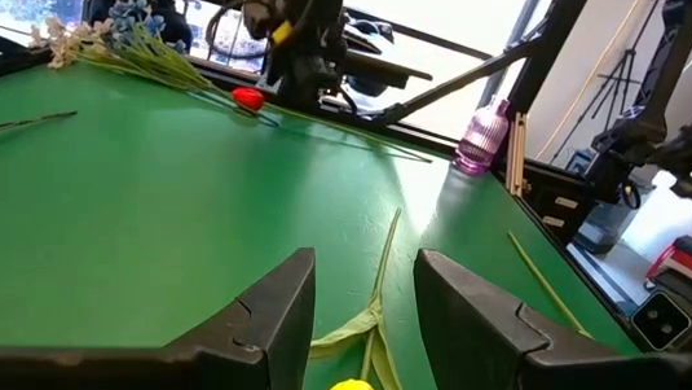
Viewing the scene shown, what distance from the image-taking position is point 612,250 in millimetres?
3229

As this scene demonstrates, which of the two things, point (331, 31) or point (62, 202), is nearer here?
point (62, 202)

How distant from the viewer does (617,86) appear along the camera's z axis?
3.228m

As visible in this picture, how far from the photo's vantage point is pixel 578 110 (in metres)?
3.282

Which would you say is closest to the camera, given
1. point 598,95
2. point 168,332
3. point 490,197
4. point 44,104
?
point 168,332

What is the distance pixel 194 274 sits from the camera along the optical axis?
12.49 inches

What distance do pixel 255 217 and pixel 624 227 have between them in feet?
11.535

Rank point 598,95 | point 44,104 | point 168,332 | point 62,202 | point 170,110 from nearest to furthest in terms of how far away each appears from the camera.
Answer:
point 168,332, point 62,202, point 44,104, point 170,110, point 598,95

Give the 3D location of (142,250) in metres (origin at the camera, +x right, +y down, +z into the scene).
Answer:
(-0.159, 0.043, 0.319)

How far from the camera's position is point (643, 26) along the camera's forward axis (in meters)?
3.039

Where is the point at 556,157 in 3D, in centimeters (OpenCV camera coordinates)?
(170.0, -30.4, 343.5)

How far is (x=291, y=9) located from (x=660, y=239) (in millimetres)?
3521

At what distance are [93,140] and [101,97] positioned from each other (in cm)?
12.6

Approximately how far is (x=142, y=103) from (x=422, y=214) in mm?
404

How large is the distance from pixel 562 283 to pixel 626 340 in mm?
83

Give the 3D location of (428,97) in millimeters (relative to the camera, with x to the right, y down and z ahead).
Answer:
(143, -169, 735)

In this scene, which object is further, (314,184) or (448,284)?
(314,184)

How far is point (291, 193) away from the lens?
472mm

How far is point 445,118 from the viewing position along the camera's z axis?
833 mm

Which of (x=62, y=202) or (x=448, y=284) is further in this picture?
(x=62, y=202)

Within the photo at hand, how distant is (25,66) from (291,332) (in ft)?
2.123

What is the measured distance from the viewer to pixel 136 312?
0.881ft

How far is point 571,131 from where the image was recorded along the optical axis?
3.354 metres
